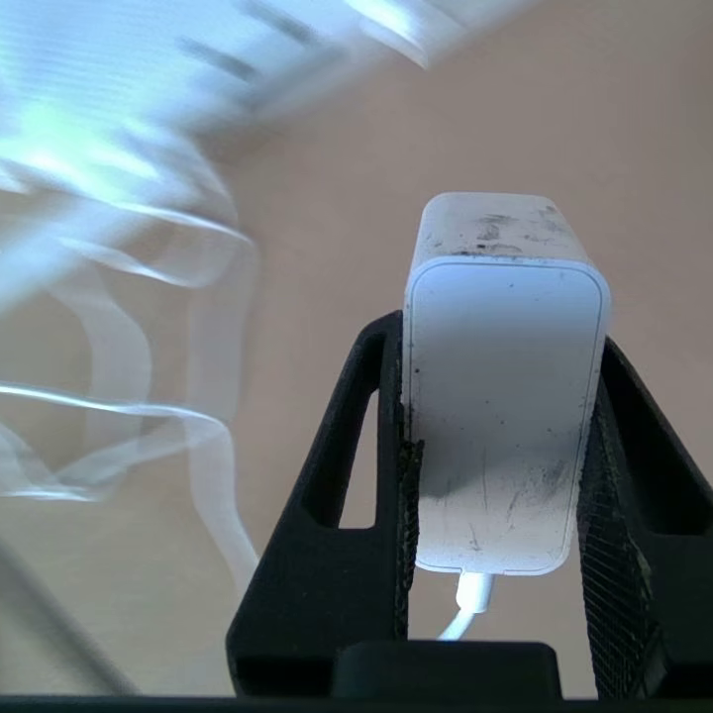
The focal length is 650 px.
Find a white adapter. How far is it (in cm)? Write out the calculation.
Position in the image: (501, 395)
Opposite edges: (403, 389), (589, 418)
Apparent size = sqrt((589 - 403)**2 + (418 - 389)**2) = 188 px
Physical size ~ 2.9 cm
Depth = focal length * physical size / apparent size = 650 * 2.9 / 188 = 10.0 cm
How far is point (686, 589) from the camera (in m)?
0.072
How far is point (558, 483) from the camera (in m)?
0.106
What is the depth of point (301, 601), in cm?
7.2
